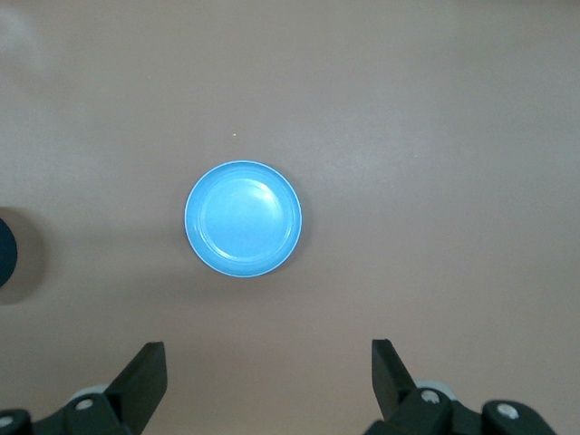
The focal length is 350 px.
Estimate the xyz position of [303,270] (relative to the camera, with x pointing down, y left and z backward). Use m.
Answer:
(0.091, -0.019, -0.618)

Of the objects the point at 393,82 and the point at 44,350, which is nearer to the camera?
the point at 393,82

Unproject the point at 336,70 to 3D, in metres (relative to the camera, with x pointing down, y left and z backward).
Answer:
(-0.252, -0.075, -0.591)

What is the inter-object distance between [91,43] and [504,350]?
90.3 cm

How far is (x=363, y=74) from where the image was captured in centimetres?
59.1

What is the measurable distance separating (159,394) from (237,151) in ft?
1.633

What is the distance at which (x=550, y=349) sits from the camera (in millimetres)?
631

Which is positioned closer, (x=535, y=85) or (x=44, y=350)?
(x=535, y=85)

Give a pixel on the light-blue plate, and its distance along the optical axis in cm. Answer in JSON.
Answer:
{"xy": [243, 220], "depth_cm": 60.3}

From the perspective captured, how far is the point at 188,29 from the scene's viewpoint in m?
0.585

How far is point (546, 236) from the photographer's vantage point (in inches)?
24.15

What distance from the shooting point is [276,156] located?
60.2cm

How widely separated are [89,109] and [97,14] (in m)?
0.158

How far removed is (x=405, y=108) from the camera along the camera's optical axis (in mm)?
596

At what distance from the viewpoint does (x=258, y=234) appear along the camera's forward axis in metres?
0.605

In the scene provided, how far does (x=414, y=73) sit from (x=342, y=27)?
0.145m

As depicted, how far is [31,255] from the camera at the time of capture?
0.616m
